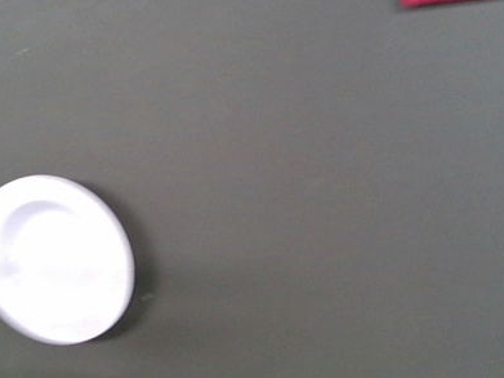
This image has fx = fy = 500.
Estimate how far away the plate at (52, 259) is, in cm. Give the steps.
Real span ~ 21.9 cm
Edges: (12, 181), (91, 339)
Span in the image = sqrt((91 - 12)**2 + (339 - 181)**2) = 177 px
Depth = focal length * real span / span in the image = 500 * 21.9 / 177 = 61.9 cm
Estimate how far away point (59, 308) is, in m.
0.653
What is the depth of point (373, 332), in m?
0.580
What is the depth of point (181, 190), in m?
0.591
